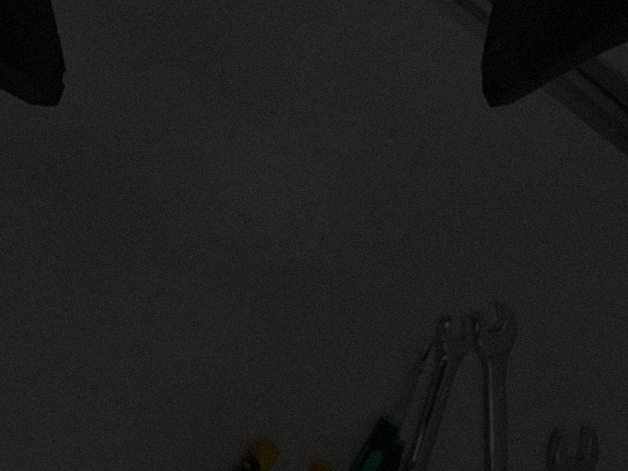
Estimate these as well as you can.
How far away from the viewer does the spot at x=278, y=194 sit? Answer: 14.0 inches.
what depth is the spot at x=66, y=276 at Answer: 12.1 inches.
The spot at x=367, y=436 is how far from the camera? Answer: 15.2 inches.
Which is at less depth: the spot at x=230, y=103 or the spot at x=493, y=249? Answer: The spot at x=230, y=103.
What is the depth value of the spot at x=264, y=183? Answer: 13.8 inches.
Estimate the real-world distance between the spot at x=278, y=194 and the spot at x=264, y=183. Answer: 0.4 inches.
